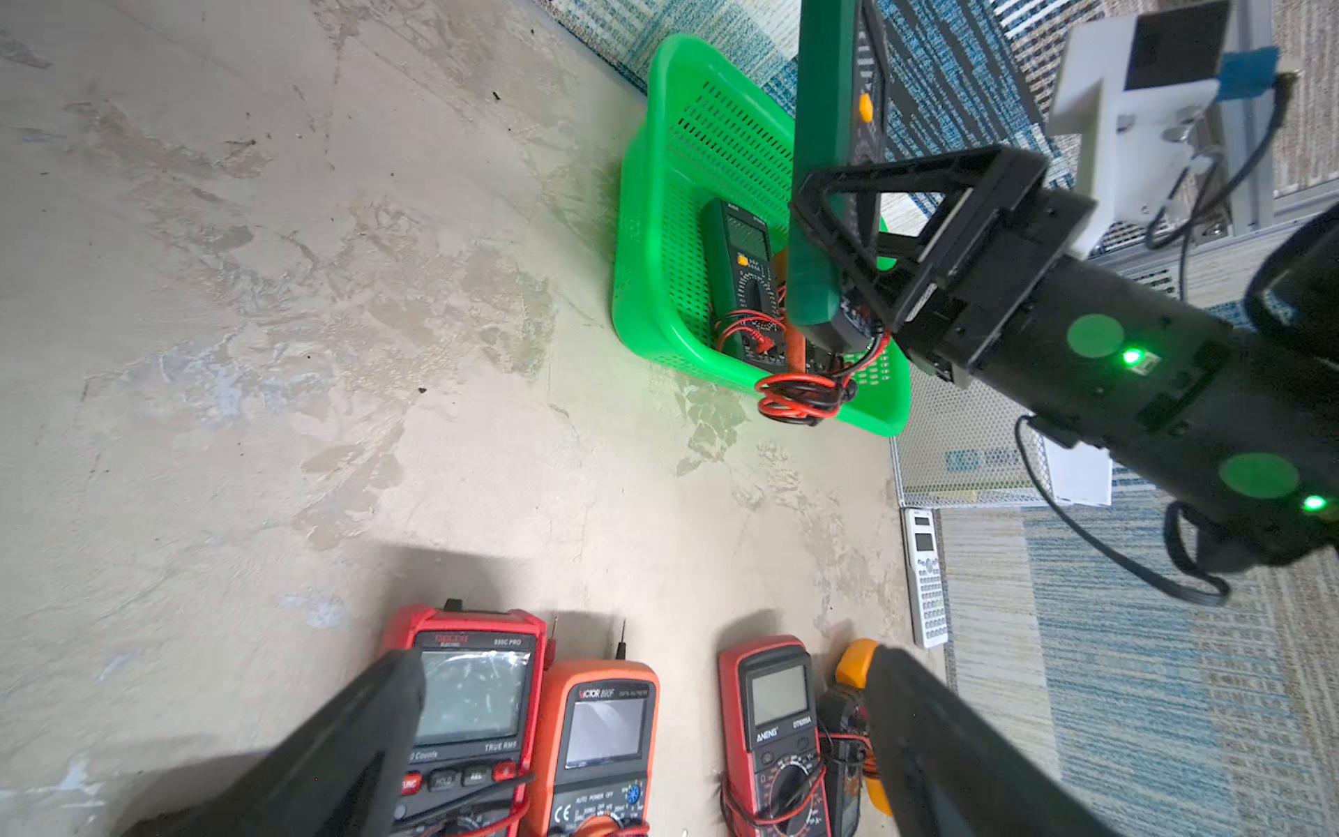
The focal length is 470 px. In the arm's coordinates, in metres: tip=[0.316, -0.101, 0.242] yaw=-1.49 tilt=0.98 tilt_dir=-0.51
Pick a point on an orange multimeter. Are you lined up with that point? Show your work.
Orange multimeter: at (597, 699)
Going straight down, the gripper lands at: (400, 603)
Error right in the image ≈ 0.111 m
Error up in the image ≈ -0.054 m
Image right, in the arm's axes = (cos(yaw), sin(yaw)) = (cos(-1.49), sin(-1.49)) = (0.081, -0.997)
Image up, in the arm's axes = (-sin(yaw), cos(yaw)) = (0.997, 0.081)
Move = error right × image right + error up × image up = 0.111 × (0.081, -0.997) + (-0.054) × (0.997, 0.081) = (-0.045, -0.115) m
New position = tip + move = (0.316, -0.101) + (-0.045, -0.115) = (0.271, -0.216) m
Length of the move = √((-0.045)² + (-0.115)²) = 0.123 m
Lined up (within 0.02 m)? 0.123 ≥ 0.02, so no
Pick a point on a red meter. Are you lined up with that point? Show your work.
Red meter: at (774, 797)
Going straight down, the gripper lands at: (400, 603)
Error right in the image ≈ 0.288 m
Error up in the image ≈ -0.149 m
Image right, in the arm's axes = (cos(yaw), sin(yaw)) = (cos(-1.49), sin(-1.49)) = (0.081, -0.997)
Image up, in the arm's axes = (-sin(yaw), cos(yaw)) = (0.997, 0.081)
Move = error right × image right + error up × image up = 0.288 × (0.081, -0.997) + (-0.149) × (0.997, 0.081) = (-0.125, -0.299) m
New position = tip + move = (0.316, -0.101) + (-0.125, -0.299) = (0.191, -0.400) m
Length of the move = √((-0.125)² + (-0.299)²) = 0.324 m
Lined up (within 0.02 m)? 0.324 ≥ 0.02, so no
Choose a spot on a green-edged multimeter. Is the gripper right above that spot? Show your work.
Green-edged multimeter: at (736, 239)
Going straight down, the gripper lands at: (400, 603)
Error right in the image ≈ 0.252 m
Error up in the image ≈ 0.299 m
Image right, in the arm's axes = (cos(yaw), sin(yaw)) = (cos(-1.49), sin(-1.49)) = (0.081, -0.997)
Image up, in the arm's axes = (-sin(yaw), cos(yaw)) = (0.997, 0.081)
Move = error right × image right + error up × image up = 0.252 × (0.081, -0.997) + 0.299 × (0.997, 0.081) = (0.319, -0.227) m
New position = tip + move = (0.316, -0.101) + (0.319, -0.227) = (0.635, -0.328) m
Length of the move = √(0.319² + (-0.227)²) = 0.392 m
Lined up (within 0.02 m)? 0.392 ≥ 0.02, so no
